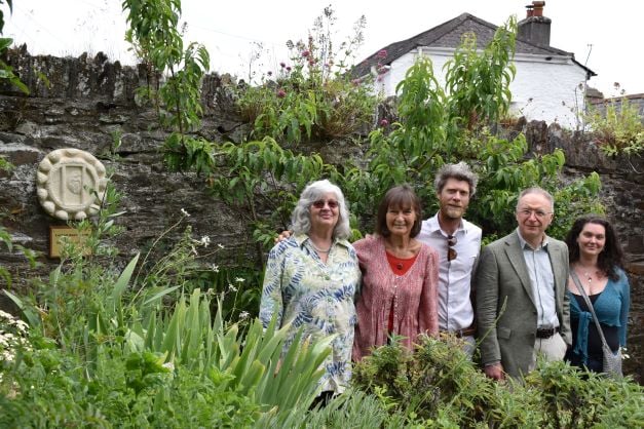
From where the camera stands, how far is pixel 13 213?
16.4 feet

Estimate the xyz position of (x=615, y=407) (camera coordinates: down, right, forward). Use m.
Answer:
(0.65, 0.98, 2.63)

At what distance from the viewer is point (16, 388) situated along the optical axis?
2.17m

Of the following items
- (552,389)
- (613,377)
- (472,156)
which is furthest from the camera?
(472,156)

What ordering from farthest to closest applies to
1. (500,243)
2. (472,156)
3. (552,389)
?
(472,156) > (500,243) > (552,389)

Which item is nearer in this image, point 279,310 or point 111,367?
point 111,367

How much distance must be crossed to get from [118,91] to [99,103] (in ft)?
0.50

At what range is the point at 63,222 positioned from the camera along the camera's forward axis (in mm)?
5117

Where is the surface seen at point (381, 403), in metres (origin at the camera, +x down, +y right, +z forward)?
(0.70, 0.22, 2.91)

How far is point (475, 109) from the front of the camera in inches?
227

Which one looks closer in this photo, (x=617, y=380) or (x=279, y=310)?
(x=617, y=380)

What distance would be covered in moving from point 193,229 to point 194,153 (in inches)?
24.2

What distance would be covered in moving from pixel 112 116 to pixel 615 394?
149 inches

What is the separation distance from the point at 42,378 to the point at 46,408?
261mm

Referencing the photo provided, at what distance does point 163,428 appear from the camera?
205cm

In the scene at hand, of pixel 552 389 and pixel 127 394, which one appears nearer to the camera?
pixel 127 394

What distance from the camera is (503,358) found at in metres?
4.33

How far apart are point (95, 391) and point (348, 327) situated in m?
1.94

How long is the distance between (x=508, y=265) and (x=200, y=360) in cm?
226

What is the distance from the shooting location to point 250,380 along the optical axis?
9.51 feet

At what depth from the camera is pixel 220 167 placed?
5652 mm

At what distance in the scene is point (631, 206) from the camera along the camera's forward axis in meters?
7.71

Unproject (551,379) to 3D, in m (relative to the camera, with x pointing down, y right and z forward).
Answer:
(0.60, 0.83, 2.85)
